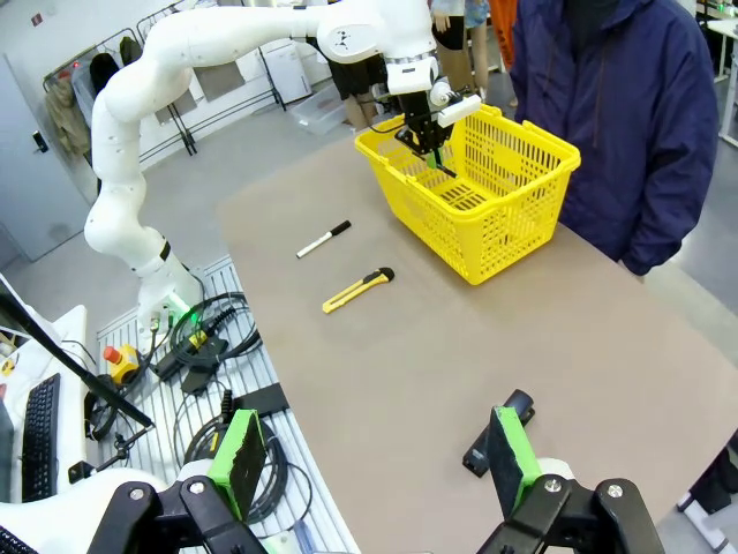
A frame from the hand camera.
The camera depth at the spot at (291, 281) is 0.890 m.
When the spot at (494, 226) and the spot at (489, 282) are compared by distance to the camera, the closer is the spot at (494, 226).
Measured from the camera, the farther of the spot at (73, 40) and the spot at (572, 151) is the spot at (73, 40).
The depth of the spot at (509, 271) is 0.680 m.
Seen from the camera, the spot at (556, 275) lies at a depth of 0.636 m.
